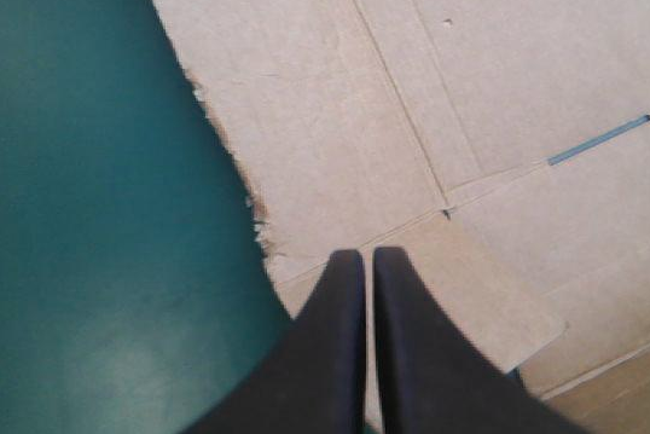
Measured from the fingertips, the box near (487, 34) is 231 millimeters away.
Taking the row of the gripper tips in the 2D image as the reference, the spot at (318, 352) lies below it.
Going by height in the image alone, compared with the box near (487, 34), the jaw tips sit lower.
